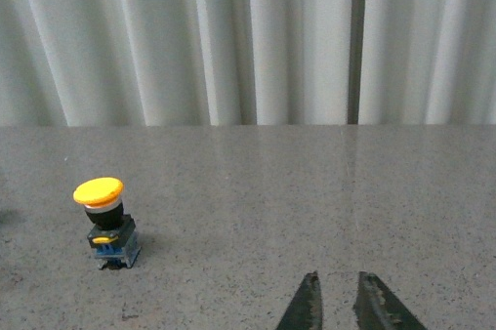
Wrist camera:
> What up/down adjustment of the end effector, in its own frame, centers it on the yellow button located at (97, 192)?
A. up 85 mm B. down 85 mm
B
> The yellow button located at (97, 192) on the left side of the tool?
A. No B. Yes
B
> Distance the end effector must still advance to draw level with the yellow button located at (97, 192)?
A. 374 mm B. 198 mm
B
